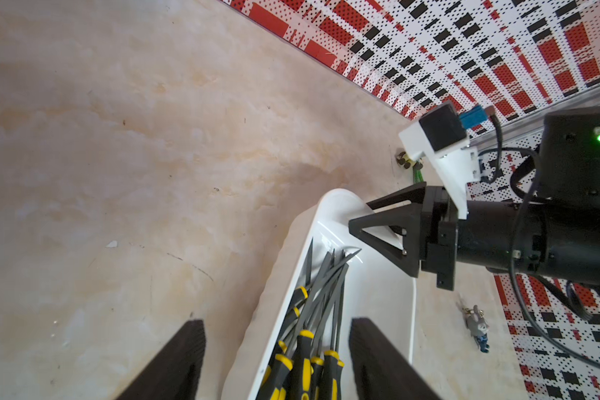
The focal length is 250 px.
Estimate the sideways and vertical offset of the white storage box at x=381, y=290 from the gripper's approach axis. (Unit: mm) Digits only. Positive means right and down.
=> 130, 153
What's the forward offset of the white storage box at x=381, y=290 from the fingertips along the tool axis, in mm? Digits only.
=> 161
